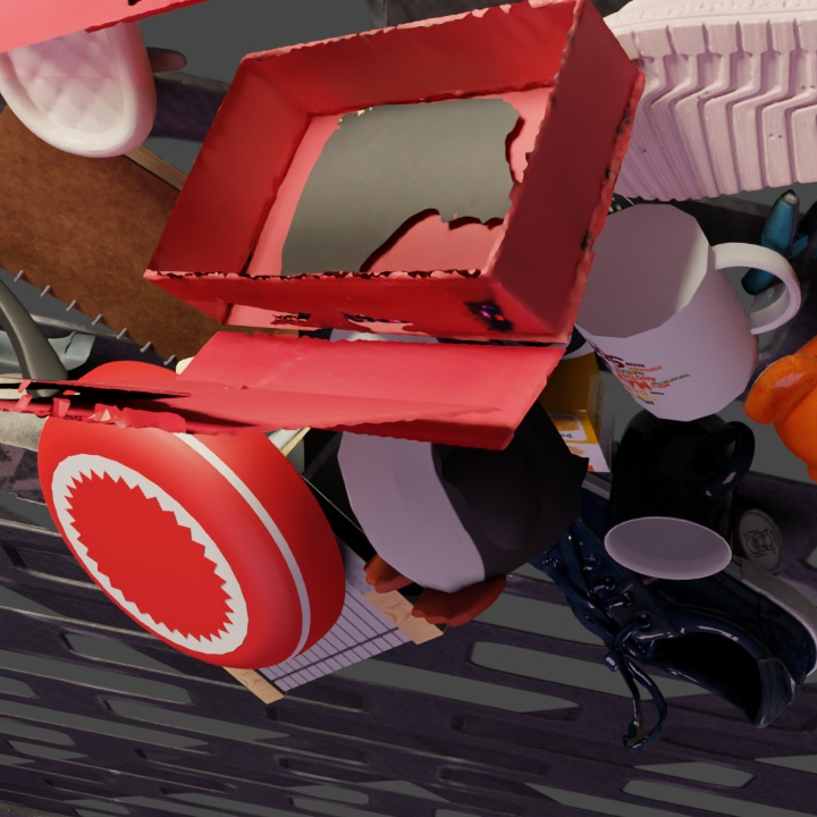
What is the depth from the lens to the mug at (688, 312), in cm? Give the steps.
Opposite edges: (605, 222), (799, 309)
Actual size parallel to the image plane ≈ 10.6 cm
Apparent size = √((799 - 605)² + (309 - 222)²) = 213 px
Focal length ≈ 1040 px
Depth = focal length × actual size / apparent size = 1040 × 10.6 / 213 = 51.8 cm
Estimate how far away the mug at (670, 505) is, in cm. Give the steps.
Opposite edges: (679, 421), (679, 579)
Actual size parallel to the image plane ≈ 10.5 cm
Apparent size = 579 - 421 = 158 px
Depth = focal length × actual size / apparent size = 1040 × 10.5 / 158 = 69.1 cm
